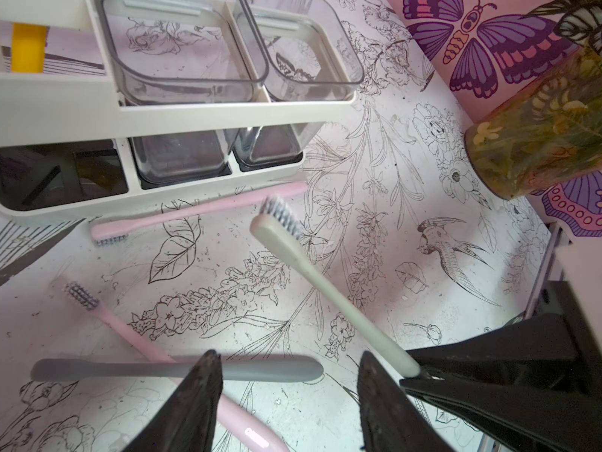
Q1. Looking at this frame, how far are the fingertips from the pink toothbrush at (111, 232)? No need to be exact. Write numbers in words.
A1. Fifteen centimetres.

